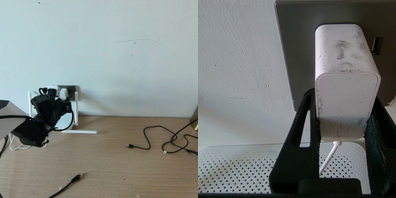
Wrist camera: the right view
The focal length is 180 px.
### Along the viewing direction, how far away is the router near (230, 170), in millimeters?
217

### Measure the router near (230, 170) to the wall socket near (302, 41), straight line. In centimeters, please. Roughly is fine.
18

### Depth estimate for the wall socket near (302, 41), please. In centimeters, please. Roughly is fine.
12

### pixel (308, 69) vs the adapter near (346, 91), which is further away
pixel (308, 69)

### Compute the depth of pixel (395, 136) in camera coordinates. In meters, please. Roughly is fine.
0.08

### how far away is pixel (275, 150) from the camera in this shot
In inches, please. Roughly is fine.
9

